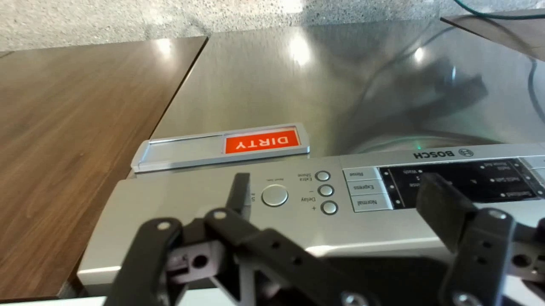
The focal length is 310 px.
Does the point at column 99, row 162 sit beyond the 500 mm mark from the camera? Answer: no
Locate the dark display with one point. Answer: column 489, row 180
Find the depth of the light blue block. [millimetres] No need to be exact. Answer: light blue block not found
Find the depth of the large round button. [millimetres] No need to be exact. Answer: 250 mm
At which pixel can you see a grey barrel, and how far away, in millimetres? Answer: grey barrel not found
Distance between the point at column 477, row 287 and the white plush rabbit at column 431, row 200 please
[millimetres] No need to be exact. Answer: no white plush rabbit in this image
